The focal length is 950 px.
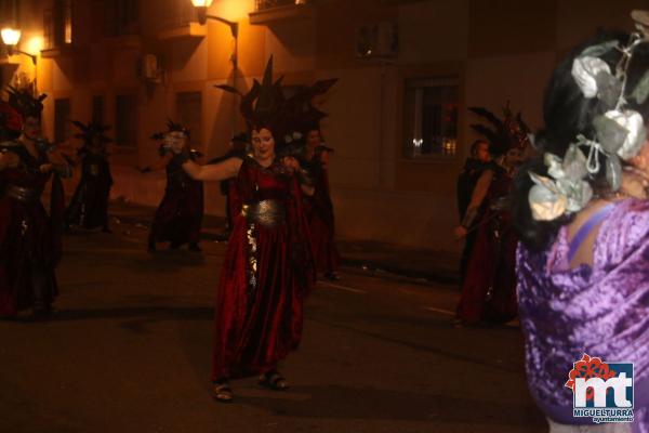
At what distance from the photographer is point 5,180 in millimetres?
8883

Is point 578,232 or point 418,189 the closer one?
point 578,232

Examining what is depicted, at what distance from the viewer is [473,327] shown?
9.16 m

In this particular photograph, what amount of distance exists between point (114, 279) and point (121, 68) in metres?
17.5

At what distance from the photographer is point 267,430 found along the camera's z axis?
5742mm

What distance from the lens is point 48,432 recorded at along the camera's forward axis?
5633mm

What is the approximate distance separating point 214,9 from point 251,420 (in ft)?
60.6

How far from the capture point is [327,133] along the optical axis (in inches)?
750

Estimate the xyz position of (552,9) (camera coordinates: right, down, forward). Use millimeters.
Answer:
(3492, -3177, 14516)

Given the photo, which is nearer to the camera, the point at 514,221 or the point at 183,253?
the point at 514,221

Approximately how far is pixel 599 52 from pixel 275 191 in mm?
4104

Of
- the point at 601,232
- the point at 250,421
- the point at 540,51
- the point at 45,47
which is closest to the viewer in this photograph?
the point at 601,232

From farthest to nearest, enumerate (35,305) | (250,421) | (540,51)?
(540,51) > (35,305) > (250,421)

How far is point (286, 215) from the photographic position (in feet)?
21.7

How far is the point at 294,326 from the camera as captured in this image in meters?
6.59

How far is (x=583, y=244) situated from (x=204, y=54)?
71.8 feet

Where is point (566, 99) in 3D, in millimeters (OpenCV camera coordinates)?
(675, -328, 2645)

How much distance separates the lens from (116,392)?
6.53m

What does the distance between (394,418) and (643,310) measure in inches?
147

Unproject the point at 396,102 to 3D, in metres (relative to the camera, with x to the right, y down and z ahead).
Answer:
(1.33, -2.10, 17.45)

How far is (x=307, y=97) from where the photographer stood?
269 inches

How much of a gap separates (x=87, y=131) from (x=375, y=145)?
5.44m

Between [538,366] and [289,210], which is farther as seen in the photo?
[289,210]
